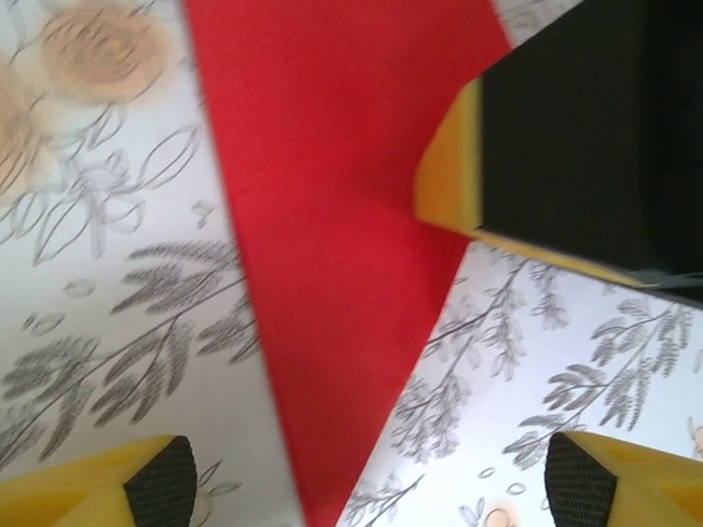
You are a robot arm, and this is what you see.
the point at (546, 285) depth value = 16.6 centimeters
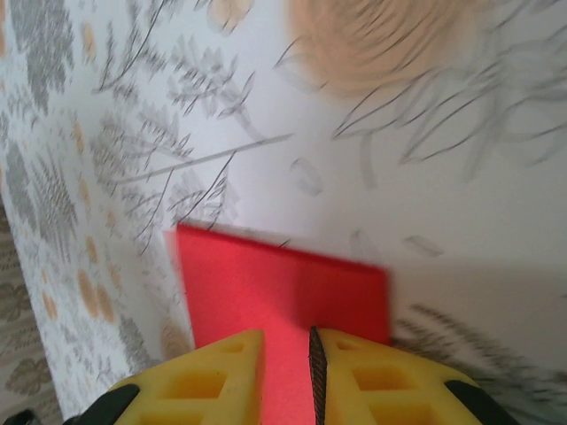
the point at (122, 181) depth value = 17.2 centimeters
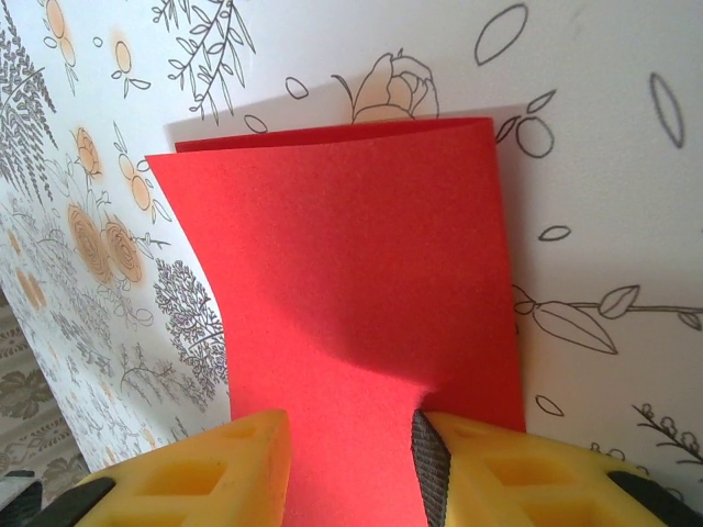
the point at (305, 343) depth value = 10.4 centimeters
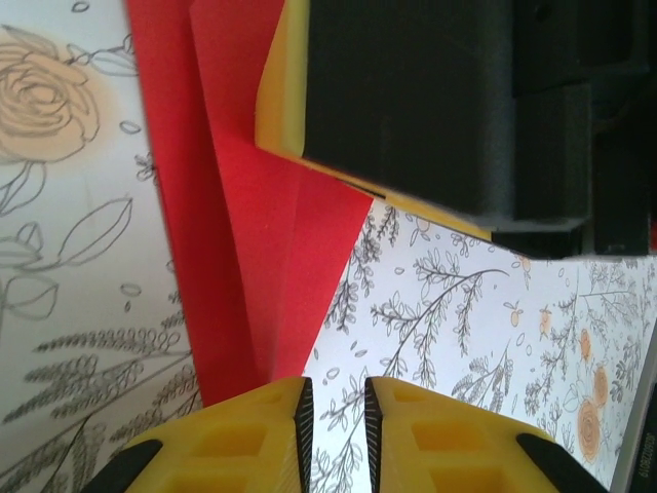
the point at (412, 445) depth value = 6.1 centimeters
